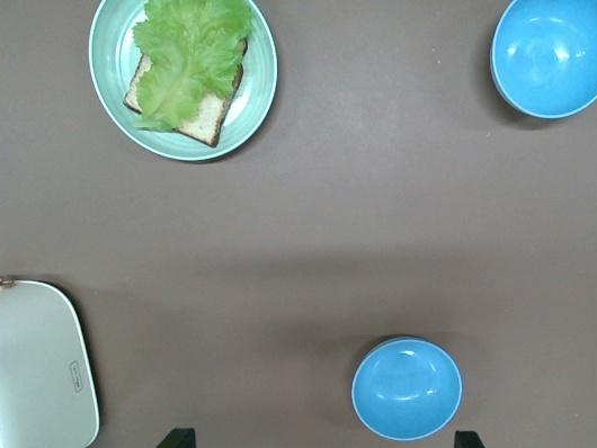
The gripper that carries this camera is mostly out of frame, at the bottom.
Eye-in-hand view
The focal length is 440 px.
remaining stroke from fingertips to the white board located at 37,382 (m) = 0.285
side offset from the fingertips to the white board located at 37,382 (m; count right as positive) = -0.324
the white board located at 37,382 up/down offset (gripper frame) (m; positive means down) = 0.076
